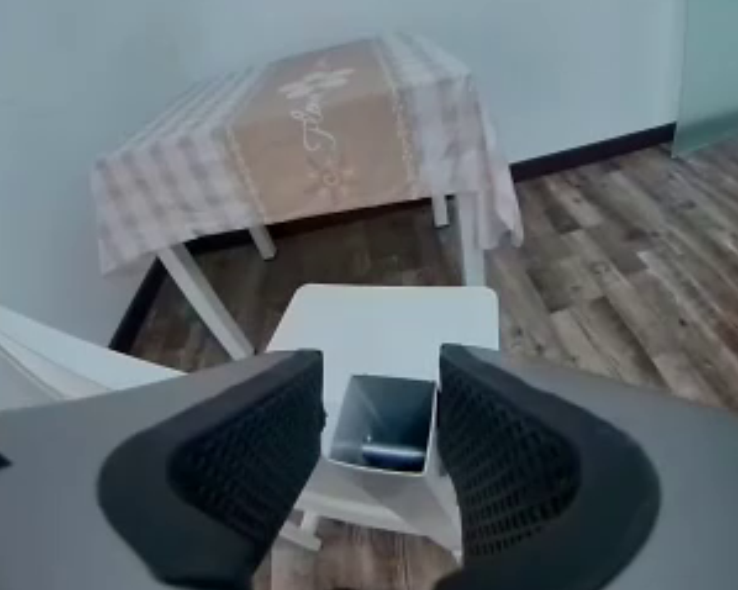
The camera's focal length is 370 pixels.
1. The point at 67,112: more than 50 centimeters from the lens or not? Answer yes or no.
yes
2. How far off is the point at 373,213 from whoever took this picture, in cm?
155.5 centimeters
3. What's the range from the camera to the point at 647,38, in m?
1.023 meters
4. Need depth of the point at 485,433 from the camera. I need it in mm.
95 millimeters
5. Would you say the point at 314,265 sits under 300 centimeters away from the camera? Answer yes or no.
yes
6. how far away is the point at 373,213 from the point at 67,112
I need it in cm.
126.3 centimeters
